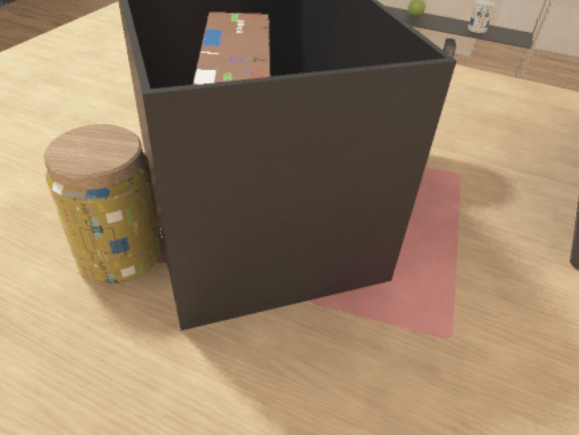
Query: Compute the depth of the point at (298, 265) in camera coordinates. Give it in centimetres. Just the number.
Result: 40.3
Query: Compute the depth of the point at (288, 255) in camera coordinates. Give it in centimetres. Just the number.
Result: 39.2
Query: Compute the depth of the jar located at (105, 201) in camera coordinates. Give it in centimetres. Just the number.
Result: 37.6
